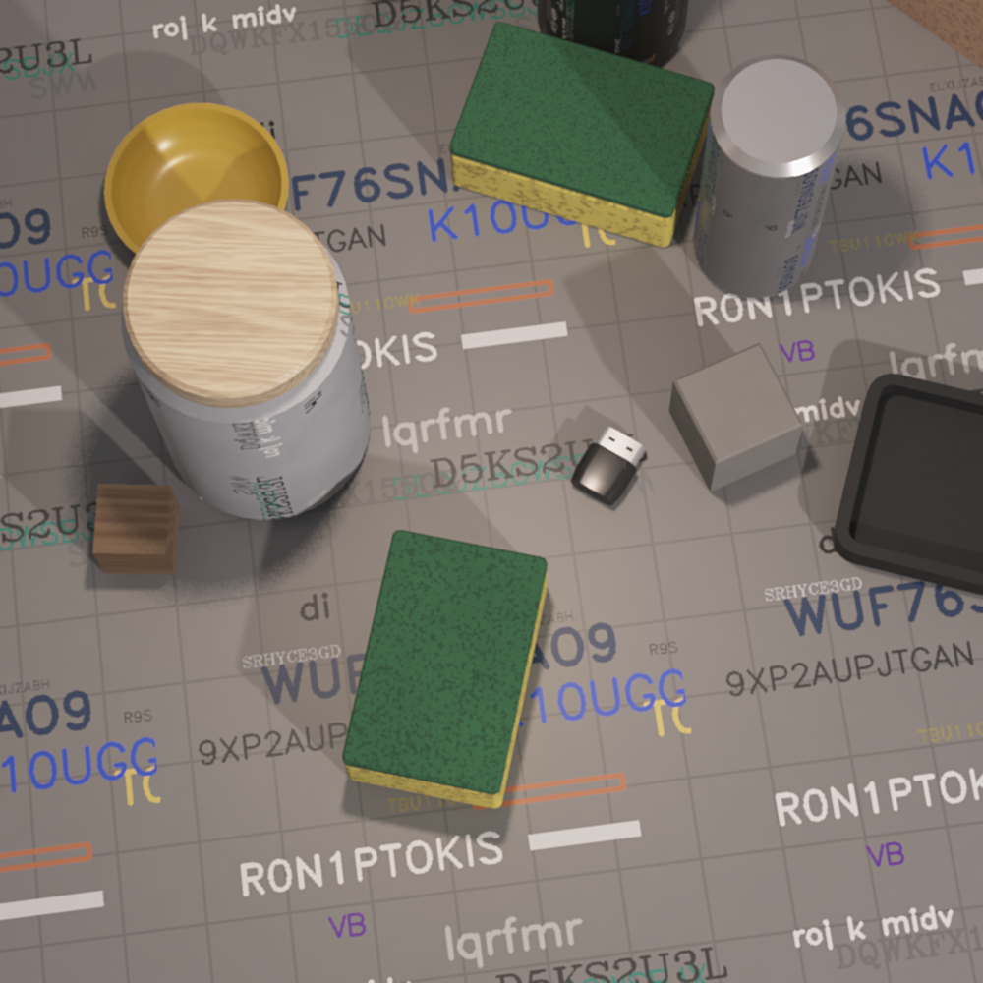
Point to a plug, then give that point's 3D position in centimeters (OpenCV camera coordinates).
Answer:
[607,466], at (4.9, -1.1, 110.7)

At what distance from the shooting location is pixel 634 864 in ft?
3.501

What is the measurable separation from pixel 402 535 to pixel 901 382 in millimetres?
225

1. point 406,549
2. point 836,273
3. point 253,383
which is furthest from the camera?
point 836,273

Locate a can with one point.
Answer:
[767,174]

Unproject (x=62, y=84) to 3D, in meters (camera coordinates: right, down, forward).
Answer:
(-0.194, -0.184, 1.180)

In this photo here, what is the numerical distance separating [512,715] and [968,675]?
195 mm

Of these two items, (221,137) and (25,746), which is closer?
(25,746)

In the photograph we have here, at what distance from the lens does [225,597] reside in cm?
110.5

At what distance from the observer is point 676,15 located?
1.139 metres

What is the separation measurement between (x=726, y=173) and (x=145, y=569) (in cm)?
29.5

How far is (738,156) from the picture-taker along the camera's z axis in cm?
101.8

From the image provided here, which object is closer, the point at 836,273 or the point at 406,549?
the point at 406,549

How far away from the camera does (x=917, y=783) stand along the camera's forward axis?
3.527 ft

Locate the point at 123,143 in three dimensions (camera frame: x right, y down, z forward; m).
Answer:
(-0.162, -0.153, 1.146)

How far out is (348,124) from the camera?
117.1cm

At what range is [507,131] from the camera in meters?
1.126

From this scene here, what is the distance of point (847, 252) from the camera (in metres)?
1.147

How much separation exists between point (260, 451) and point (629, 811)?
0.702 ft
